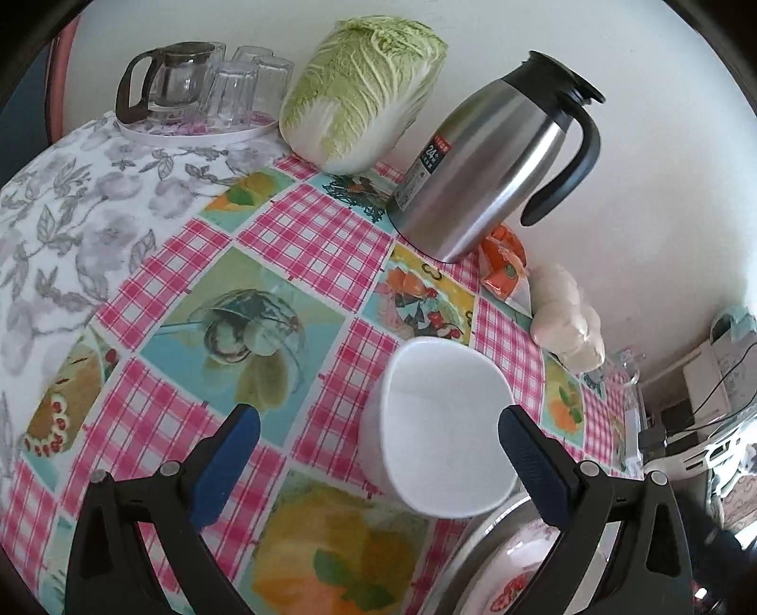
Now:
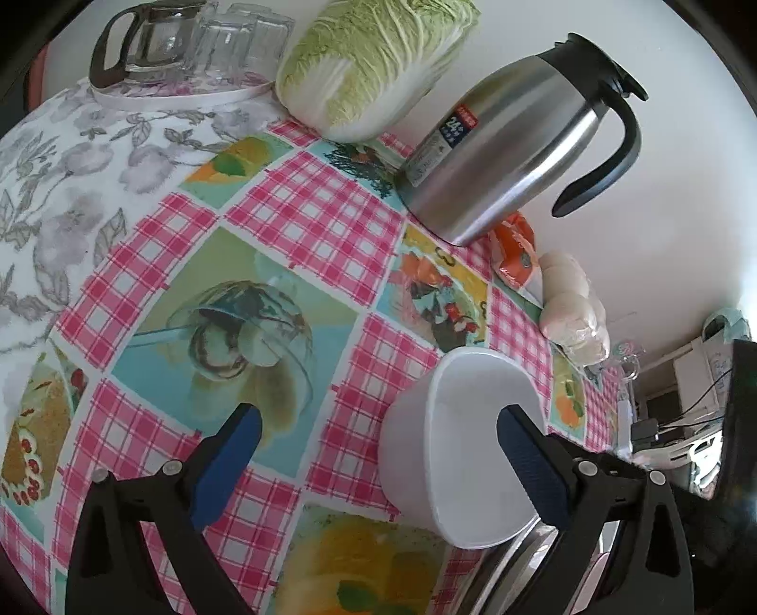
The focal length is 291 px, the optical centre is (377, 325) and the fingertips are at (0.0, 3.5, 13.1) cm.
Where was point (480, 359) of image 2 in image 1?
[435, 346]
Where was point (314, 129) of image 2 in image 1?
[314, 163]
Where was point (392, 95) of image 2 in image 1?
[376, 130]
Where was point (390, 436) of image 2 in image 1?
[368, 421]
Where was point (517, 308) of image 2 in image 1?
[505, 318]
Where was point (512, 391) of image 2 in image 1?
[470, 378]
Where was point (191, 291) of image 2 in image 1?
[208, 295]
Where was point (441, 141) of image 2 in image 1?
[421, 168]
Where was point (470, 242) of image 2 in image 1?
[458, 259]
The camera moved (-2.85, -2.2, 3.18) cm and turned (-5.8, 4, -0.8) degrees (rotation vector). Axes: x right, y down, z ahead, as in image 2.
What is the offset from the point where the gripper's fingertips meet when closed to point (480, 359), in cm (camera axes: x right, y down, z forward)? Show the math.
Match in image 1: (435, 346)
Lens distortion: too large to triangulate
Depth ≈ 15.5 cm
Right of the camera ≈ 5.8 cm
Down from the camera ≈ 1.9 cm
Offset = (right, down, depth) - fingertips = (5.8, 1.9, 15.5) - (0.0, 3.5, 13.1) = (5.8, -1.6, 2.4) cm
Would the fingertips close on that exact spot? no
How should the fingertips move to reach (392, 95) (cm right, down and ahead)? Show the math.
Match in image 1: (376, 130)
Lens distortion: too large to triangulate
Depth ≈ 20.0 cm
Right of the camera ≈ 1.4 cm
Down from the camera ≈ -20.5 cm
Offset = (right, down, depth) - fingertips = (1.4, -20.5, 20.0) - (0.0, 3.5, 13.1) = (1.4, -24.0, 6.9) cm
Would the fingertips close on that exact spot? no
